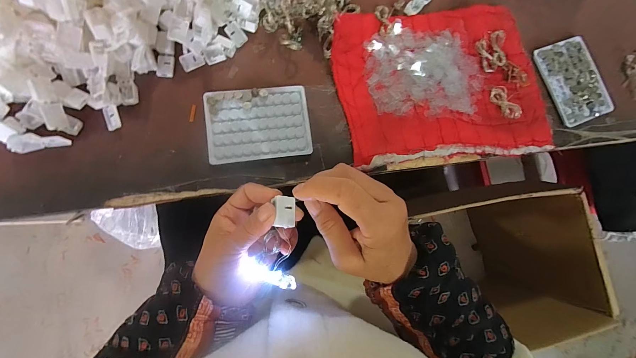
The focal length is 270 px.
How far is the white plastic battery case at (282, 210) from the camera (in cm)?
24.0
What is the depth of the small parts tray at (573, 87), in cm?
42.8
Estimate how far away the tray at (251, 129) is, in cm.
35.5
